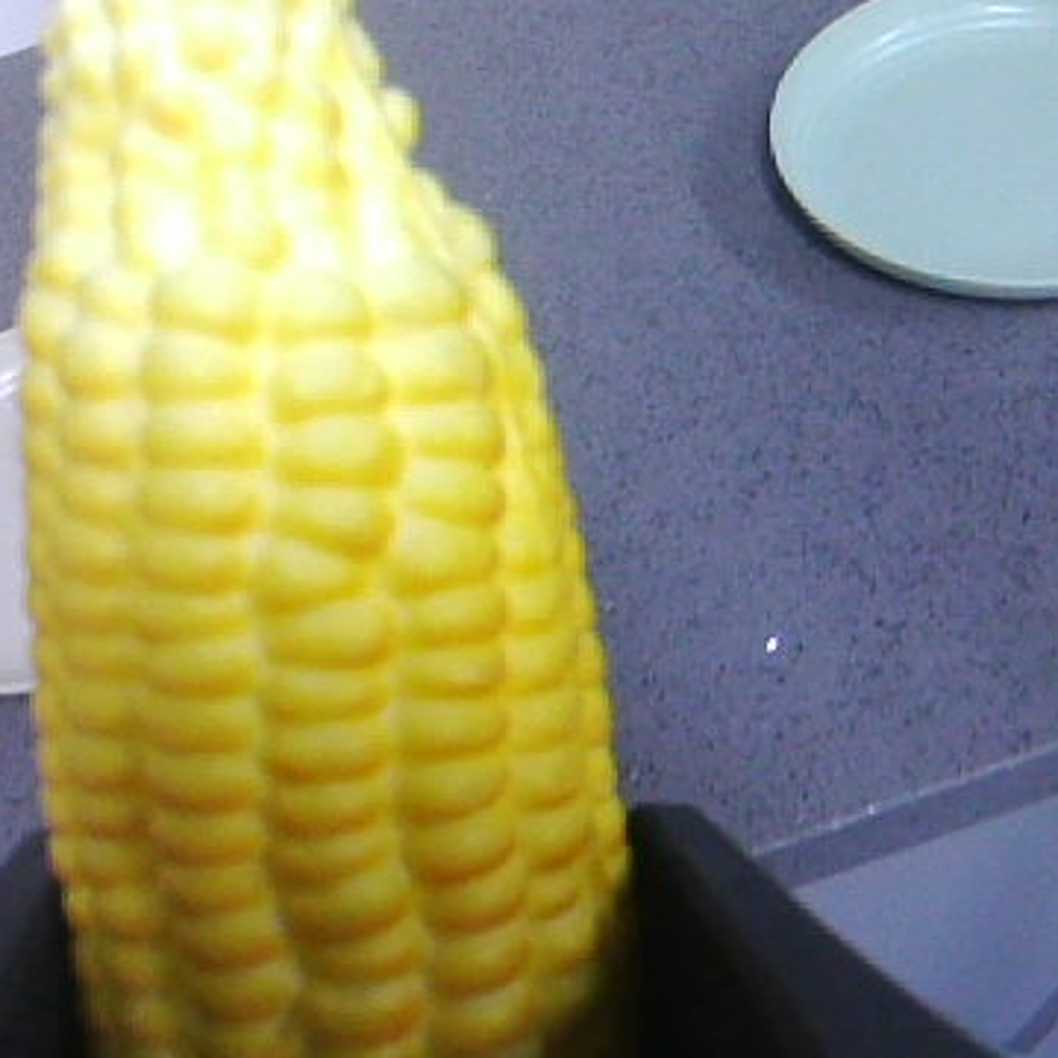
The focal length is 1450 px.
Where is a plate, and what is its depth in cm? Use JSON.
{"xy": [1006, 127], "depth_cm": 62.1}
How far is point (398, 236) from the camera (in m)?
0.094
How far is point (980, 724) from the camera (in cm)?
48.2
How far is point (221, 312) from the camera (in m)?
0.089
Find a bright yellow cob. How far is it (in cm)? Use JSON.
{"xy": [324, 712], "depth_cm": 9.0}
